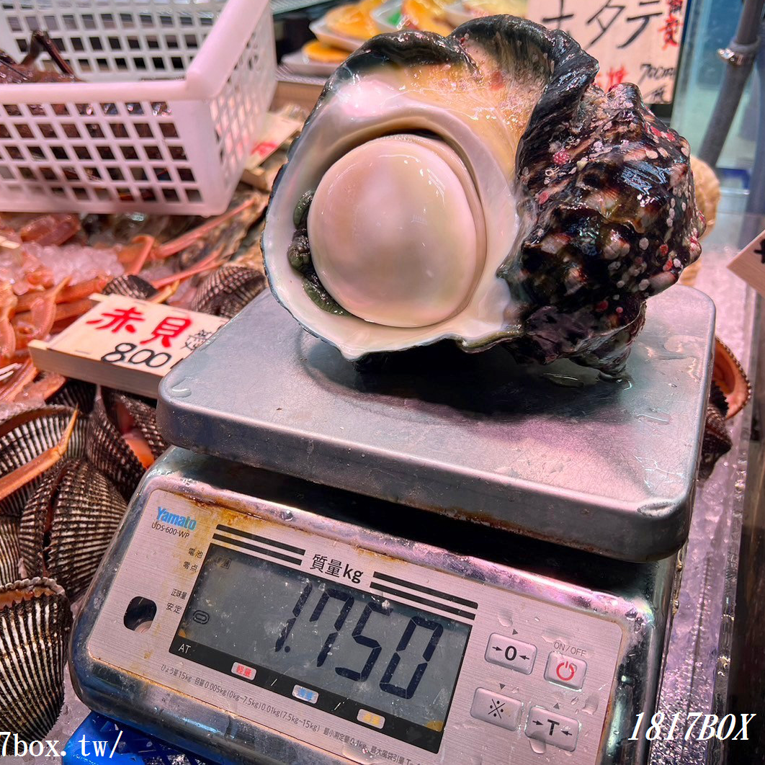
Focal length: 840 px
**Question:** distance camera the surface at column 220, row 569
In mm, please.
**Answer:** It's about 335mm away.

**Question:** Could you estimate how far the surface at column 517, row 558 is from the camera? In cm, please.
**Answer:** Looks like 31.3cm.

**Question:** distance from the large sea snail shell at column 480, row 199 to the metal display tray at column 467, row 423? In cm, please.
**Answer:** About 8.8cm, straight-line.

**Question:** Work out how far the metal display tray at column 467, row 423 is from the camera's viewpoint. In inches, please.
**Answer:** Approximately 13.1in.

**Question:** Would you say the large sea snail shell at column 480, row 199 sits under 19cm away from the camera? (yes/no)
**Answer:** No

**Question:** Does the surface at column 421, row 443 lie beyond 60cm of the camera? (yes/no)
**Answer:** No

